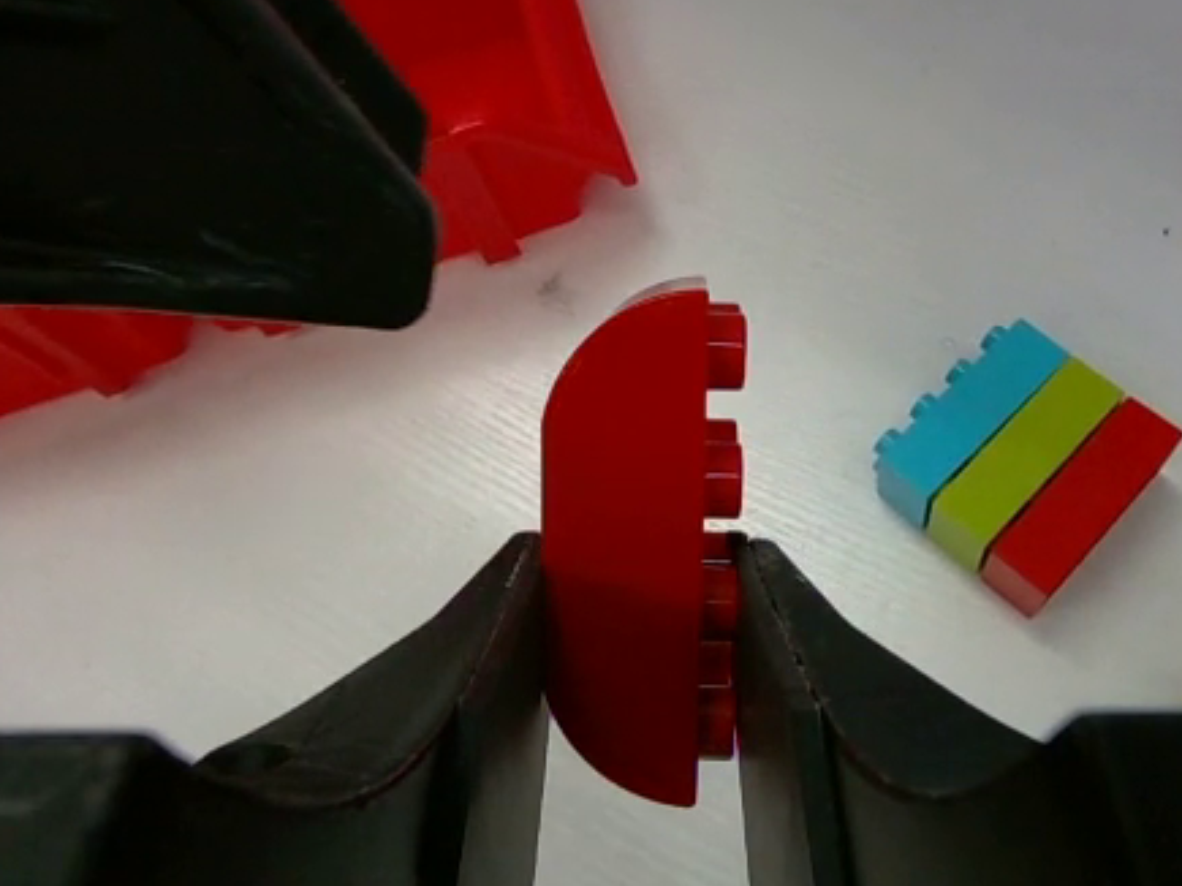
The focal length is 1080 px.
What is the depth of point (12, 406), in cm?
41.0
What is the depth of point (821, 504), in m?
0.34
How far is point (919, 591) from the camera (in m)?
0.33
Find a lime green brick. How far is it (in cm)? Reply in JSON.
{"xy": [1025, 452], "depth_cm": 30.6}
